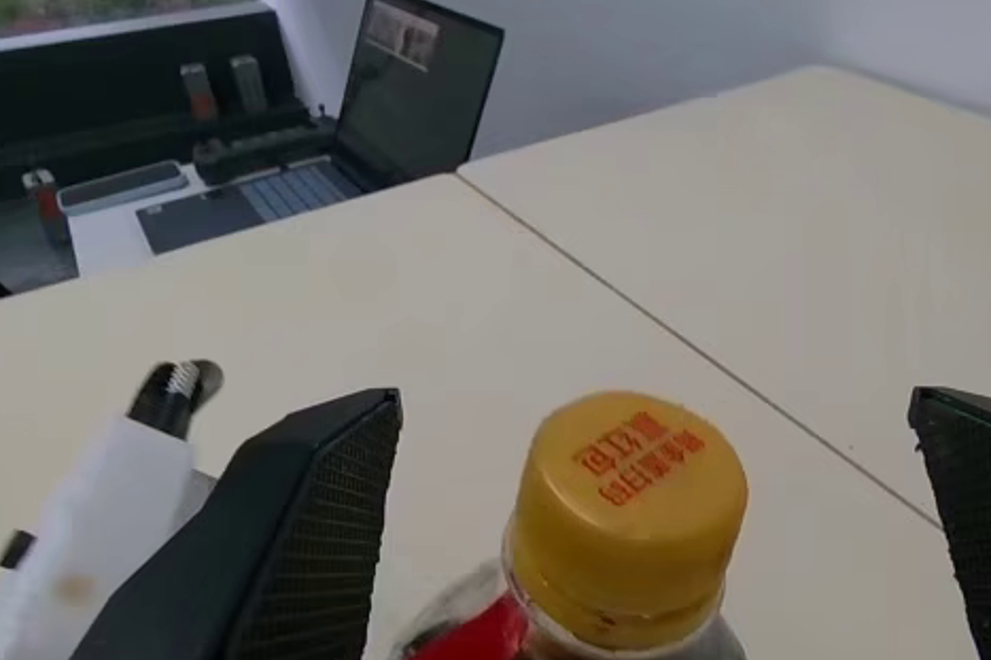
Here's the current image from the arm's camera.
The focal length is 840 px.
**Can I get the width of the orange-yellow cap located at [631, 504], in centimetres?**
About 3 centimetres

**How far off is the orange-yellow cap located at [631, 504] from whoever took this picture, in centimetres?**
About 10 centimetres

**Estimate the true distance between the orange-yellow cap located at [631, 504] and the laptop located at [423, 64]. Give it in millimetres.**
About 870 millimetres

